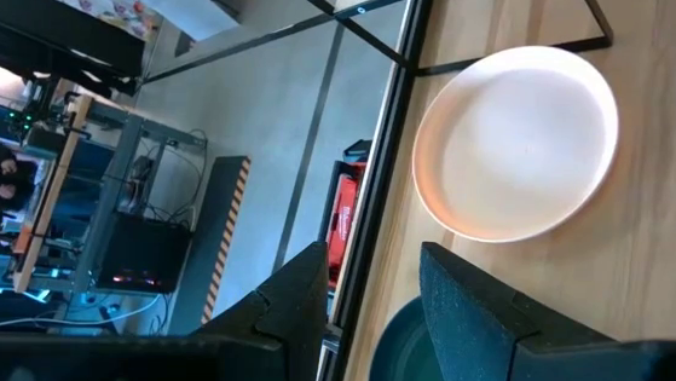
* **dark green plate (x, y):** x=402, y=357
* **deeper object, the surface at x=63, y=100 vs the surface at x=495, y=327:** surface at x=63, y=100
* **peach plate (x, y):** x=516, y=143
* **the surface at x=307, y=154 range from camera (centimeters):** 209.1
